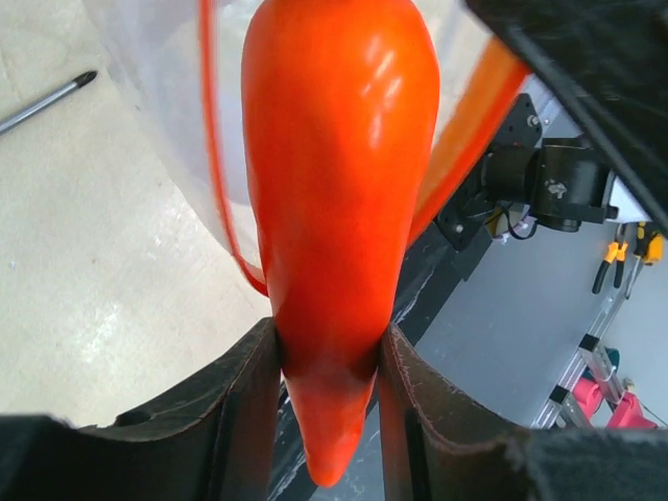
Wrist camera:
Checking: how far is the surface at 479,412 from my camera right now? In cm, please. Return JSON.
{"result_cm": 7.4}
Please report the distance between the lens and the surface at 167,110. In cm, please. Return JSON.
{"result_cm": 31.3}
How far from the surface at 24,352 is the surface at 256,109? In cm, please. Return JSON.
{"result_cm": 29.5}
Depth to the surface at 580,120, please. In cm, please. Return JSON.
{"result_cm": 9.7}
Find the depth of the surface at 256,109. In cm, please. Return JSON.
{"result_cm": 9.1}
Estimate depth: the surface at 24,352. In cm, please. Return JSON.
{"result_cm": 30.0}
